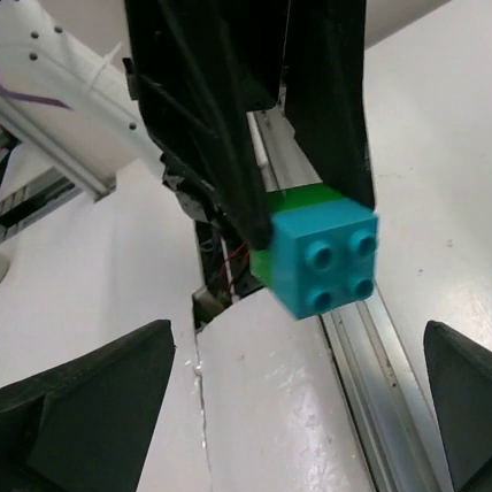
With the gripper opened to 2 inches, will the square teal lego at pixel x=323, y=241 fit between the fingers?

Yep.

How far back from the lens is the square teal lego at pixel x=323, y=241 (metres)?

0.138 metres.

